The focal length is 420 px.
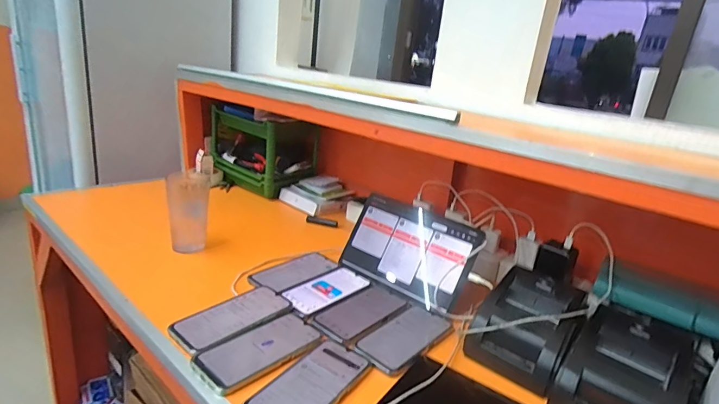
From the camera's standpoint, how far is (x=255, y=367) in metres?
0.538

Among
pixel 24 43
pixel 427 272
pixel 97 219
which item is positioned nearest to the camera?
pixel 427 272

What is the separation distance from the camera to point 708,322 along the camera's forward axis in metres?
0.607

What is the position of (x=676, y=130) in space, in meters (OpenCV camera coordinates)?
(0.553, -0.126, 0.728)

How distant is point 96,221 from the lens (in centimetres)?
116.2

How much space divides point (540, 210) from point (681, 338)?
0.444 meters

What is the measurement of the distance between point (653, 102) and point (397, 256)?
2009 mm

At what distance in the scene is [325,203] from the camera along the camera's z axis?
3.641 feet

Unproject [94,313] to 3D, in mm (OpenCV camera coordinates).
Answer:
(-772, 326, 1217)

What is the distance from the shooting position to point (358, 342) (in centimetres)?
61.2

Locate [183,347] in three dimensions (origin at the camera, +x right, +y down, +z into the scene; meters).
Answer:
(-0.237, 0.196, 0.561)

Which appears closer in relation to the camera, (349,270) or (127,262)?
(349,270)

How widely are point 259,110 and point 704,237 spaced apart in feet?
3.361

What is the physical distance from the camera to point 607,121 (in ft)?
2.631

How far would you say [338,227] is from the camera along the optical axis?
1.043 metres

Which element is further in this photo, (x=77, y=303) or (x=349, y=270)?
(x=77, y=303)

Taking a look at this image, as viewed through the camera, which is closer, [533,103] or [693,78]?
[533,103]

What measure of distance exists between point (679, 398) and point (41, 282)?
1320mm

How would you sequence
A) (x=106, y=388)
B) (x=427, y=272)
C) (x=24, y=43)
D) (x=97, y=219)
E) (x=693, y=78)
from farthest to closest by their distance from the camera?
(x=693, y=78)
(x=24, y=43)
(x=106, y=388)
(x=97, y=219)
(x=427, y=272)

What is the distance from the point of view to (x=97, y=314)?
122.1cm

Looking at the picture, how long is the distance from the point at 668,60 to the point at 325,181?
1.917m

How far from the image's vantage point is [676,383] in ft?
1.633

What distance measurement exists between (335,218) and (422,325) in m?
0.465
